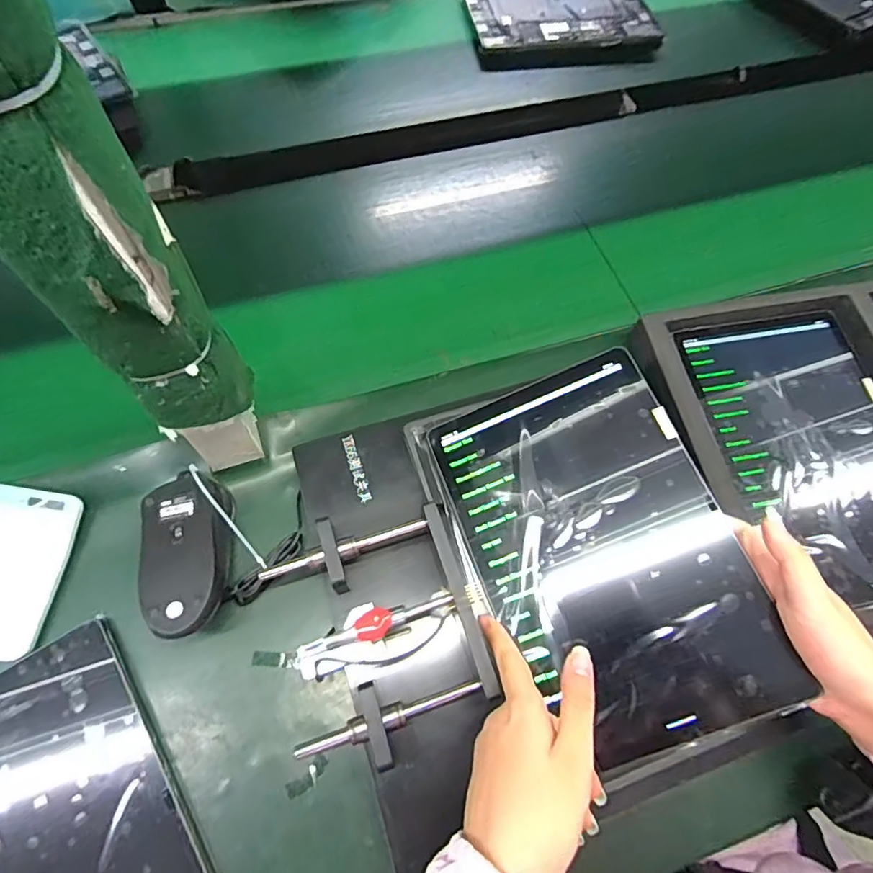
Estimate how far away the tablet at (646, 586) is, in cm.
36.7
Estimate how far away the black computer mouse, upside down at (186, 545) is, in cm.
38.4
